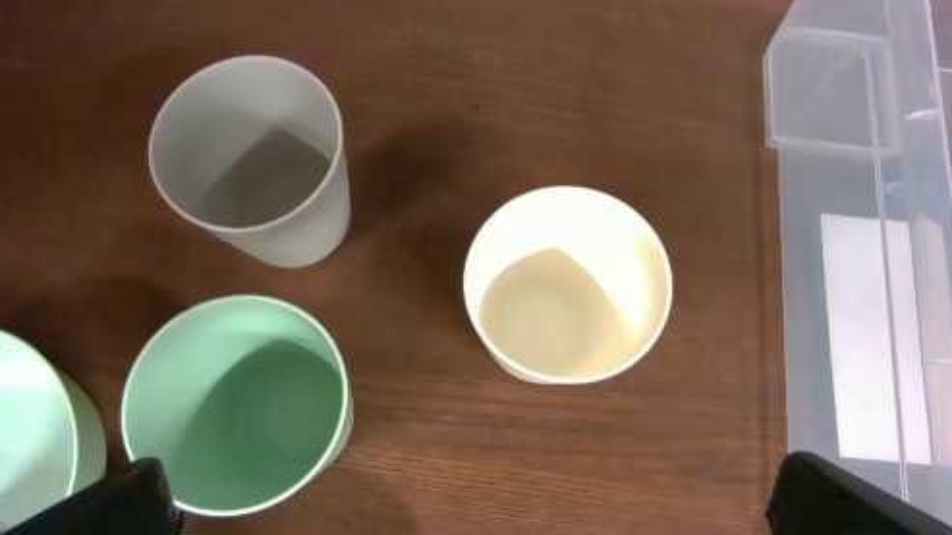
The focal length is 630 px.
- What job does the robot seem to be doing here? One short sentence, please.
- It seems to be picking up or sorting cups on a table.
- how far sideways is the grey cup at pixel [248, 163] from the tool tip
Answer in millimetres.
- left: 116 mm
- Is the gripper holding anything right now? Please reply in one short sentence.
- No, the gripper is open and isn't holding anything.
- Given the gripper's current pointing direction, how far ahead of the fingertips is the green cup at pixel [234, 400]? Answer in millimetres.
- 160 mm
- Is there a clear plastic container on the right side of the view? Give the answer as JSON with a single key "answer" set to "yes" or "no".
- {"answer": "yes"}
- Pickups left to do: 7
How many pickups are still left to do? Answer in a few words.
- 7 pickups
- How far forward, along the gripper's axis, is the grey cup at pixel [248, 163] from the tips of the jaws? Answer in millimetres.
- 232 mm
